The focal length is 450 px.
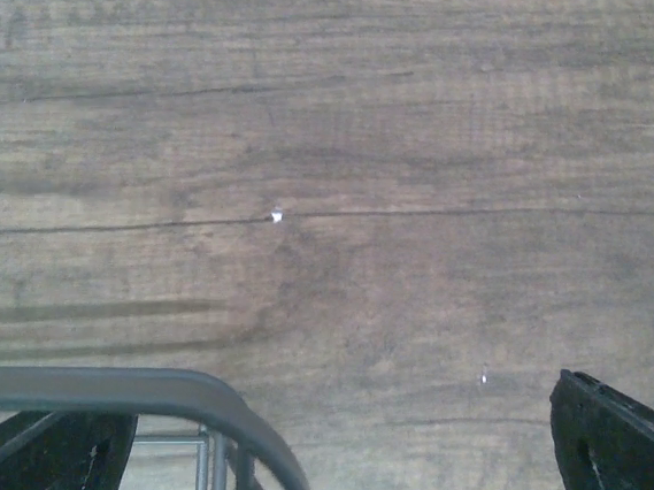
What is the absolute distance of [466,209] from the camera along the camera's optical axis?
0.18 meters

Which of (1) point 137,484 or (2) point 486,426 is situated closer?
(1) point 137,484

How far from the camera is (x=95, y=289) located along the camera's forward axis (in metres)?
0.16

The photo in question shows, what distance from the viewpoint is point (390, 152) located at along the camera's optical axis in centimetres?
17.8

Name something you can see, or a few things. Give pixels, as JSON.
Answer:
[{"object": "rack", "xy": [155, 388]}]

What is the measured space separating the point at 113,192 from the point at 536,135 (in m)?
0.17

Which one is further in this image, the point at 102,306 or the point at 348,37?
the point at 348,37

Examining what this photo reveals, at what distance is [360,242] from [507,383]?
0.08 meters

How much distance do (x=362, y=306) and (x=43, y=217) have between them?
0.386 ft

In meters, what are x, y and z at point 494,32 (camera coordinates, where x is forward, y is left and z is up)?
(0.190, -0.073, 0.092)

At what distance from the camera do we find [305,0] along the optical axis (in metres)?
0.18

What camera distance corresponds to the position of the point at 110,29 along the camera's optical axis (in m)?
0.16

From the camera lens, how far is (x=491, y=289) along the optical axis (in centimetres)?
18.3

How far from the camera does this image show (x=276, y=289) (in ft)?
0.55

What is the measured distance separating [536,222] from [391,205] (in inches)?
2.55

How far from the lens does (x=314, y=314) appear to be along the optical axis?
17.0 centimetres

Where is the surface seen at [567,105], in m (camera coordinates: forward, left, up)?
(0.194, -0.107, 0.062)
